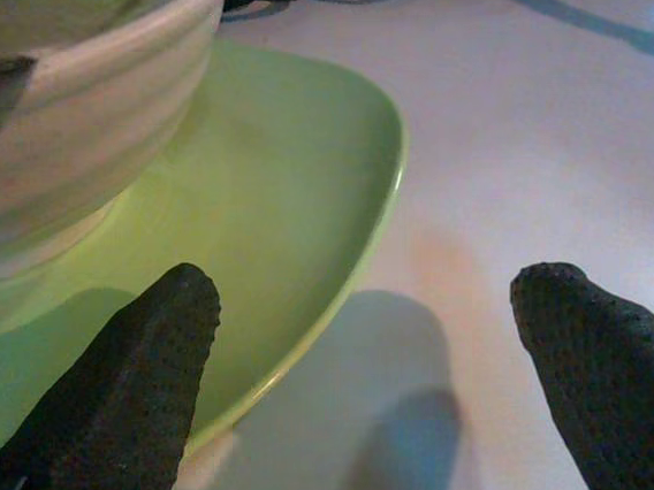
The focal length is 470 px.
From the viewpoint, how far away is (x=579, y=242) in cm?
14.5

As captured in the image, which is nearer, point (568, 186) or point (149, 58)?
point (149, 58)

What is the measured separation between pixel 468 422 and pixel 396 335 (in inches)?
1.08

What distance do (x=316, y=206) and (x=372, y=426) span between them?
66 millimetres

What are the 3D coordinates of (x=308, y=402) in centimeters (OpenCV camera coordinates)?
(-0.4, 3.8, 11.1)

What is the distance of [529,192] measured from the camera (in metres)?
0.16

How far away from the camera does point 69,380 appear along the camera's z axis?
64mm

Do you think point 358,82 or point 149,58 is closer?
point 149,58

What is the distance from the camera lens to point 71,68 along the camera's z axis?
0.08m

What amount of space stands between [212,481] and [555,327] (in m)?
0.08

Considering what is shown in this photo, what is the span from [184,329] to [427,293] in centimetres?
7.3

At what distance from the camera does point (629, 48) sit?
0.24 meters

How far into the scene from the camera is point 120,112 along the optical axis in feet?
0.30

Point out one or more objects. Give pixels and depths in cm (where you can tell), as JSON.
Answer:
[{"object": "white bowl", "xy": [60, 128], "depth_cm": 8.3}, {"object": "green plate", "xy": [302, 184]}]

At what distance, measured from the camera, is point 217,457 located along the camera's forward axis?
10.4 cm

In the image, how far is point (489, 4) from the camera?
278 mm

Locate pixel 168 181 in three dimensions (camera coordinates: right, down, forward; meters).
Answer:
(-0.055, -0.022, 0.162)

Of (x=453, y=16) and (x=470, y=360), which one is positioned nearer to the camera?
(x=470, y=360)
